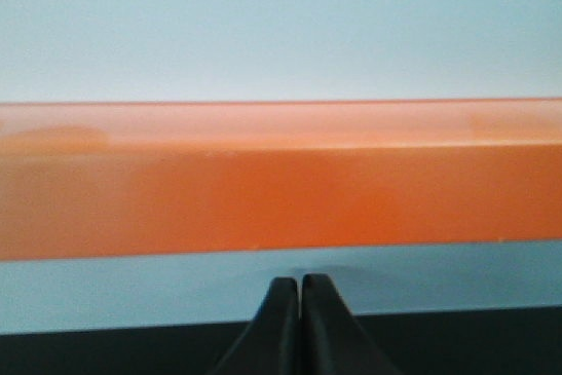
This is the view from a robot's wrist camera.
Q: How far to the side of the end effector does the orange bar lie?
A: left by 1.6 inches
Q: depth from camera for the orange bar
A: 3.8 inches
